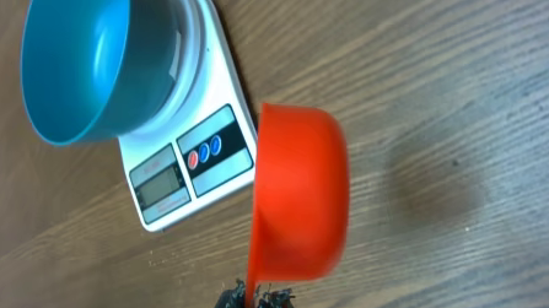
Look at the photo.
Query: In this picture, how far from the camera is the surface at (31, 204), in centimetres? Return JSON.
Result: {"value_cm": 54.7}
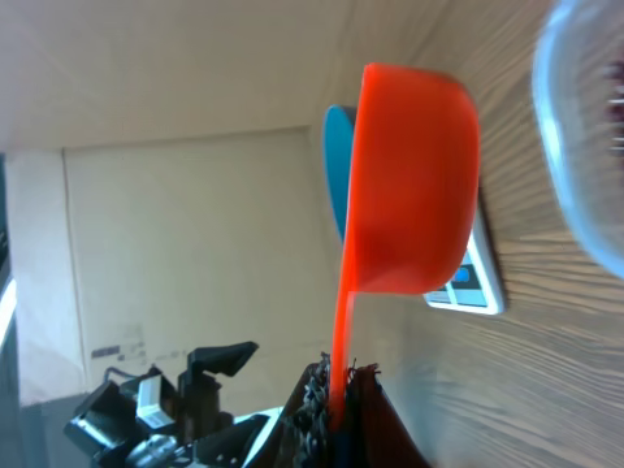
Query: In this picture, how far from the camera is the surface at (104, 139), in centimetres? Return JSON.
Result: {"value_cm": 106.4}
